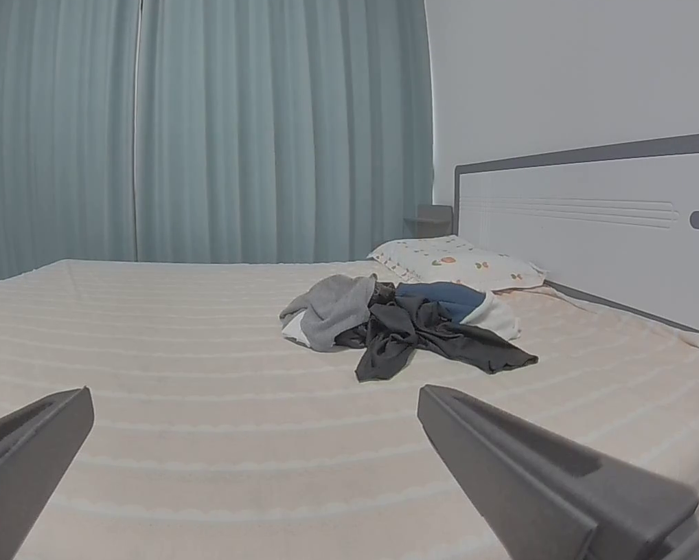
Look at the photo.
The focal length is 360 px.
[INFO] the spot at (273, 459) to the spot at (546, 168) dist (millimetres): 1231
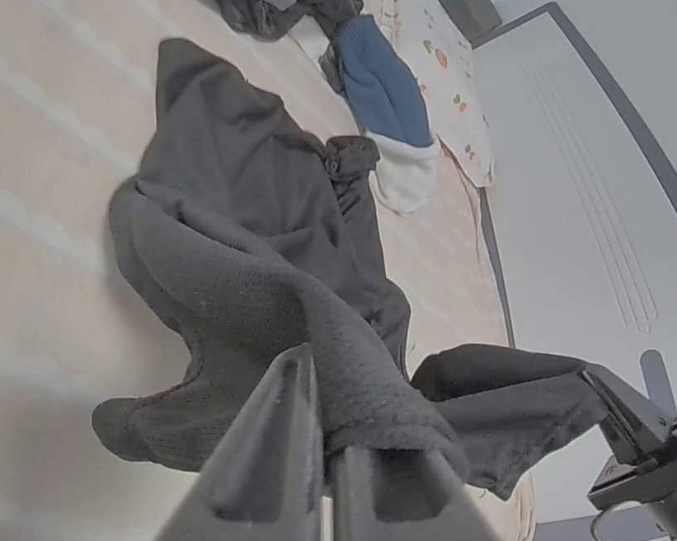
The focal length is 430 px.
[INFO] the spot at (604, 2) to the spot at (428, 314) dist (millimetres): 1241
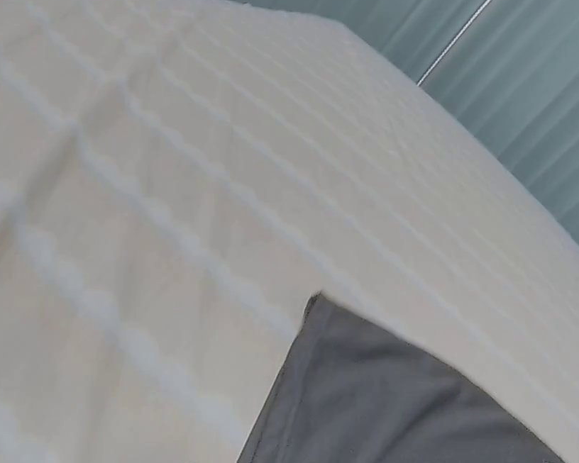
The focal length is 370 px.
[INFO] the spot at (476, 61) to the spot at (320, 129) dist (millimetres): 1089
